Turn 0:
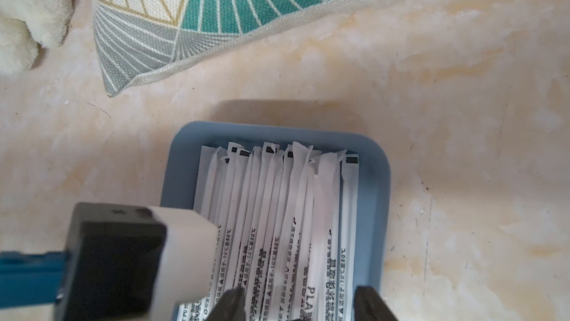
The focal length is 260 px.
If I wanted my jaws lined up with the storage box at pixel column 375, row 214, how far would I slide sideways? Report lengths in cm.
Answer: Right: 6.3 centimetres.
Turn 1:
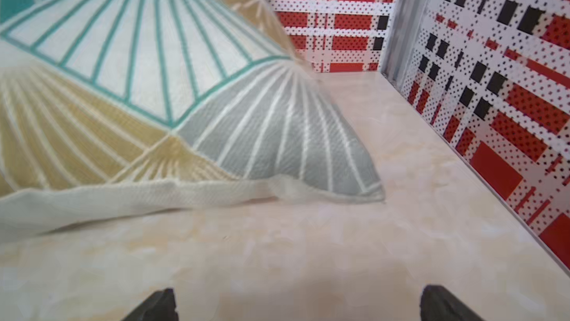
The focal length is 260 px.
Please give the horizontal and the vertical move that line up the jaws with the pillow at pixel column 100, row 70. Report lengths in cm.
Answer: Left: 8.7 centimetres, up: 6.9 centimetres.
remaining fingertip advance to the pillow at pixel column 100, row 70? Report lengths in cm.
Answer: 5.7 centimetres.
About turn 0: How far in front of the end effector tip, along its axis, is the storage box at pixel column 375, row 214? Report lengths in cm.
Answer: 11.0 centimetres.
